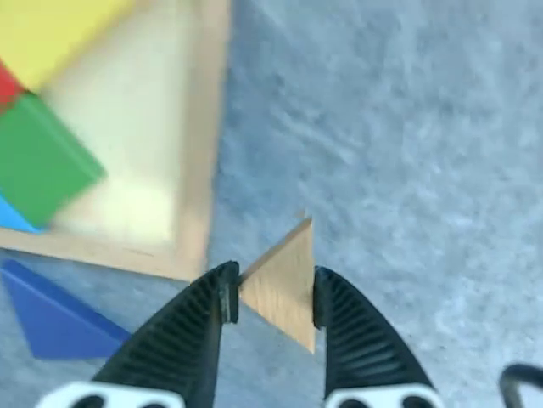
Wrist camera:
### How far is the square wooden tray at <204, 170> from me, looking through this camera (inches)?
5.3 inches, roughly.

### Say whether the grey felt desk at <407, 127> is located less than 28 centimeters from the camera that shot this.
Yep

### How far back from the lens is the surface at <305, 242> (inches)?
Depth: 4.2 inches.

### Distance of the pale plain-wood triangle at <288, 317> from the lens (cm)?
Depth: 11.6 centimeters.

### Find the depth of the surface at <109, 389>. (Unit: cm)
7.4 centimeters from the camera.

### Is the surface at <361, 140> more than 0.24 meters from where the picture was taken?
Nope

